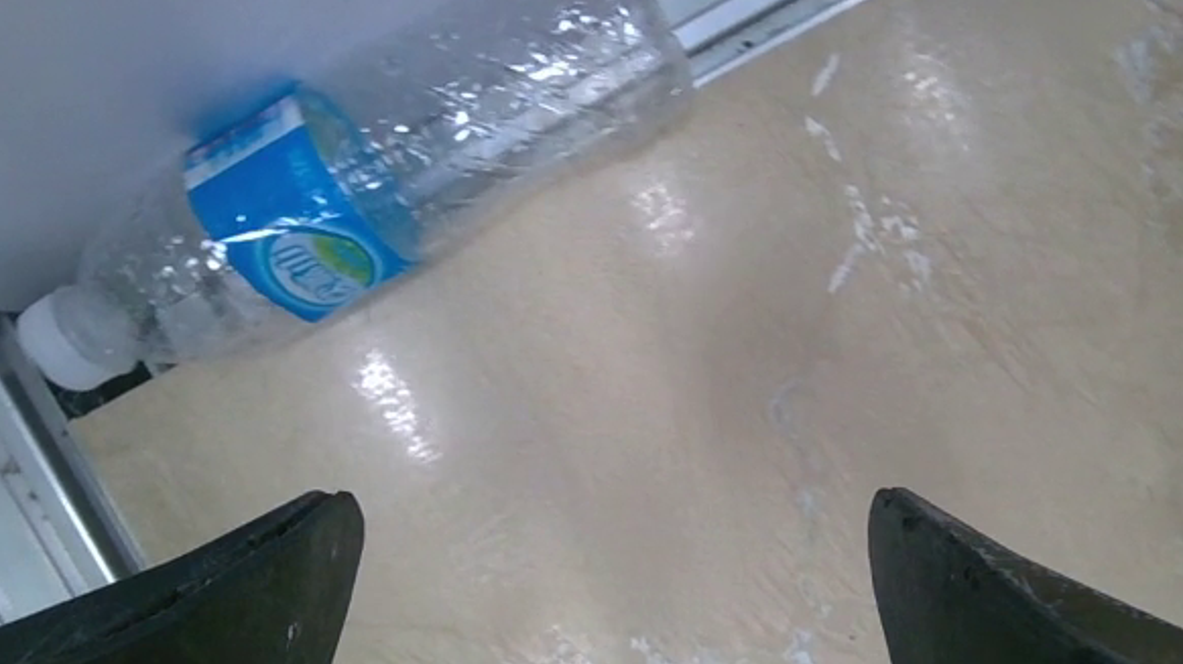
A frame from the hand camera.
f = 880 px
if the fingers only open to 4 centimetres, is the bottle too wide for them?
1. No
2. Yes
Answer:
2.
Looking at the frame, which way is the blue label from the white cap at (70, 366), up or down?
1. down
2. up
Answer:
2.
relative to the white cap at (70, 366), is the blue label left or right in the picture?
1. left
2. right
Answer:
2.
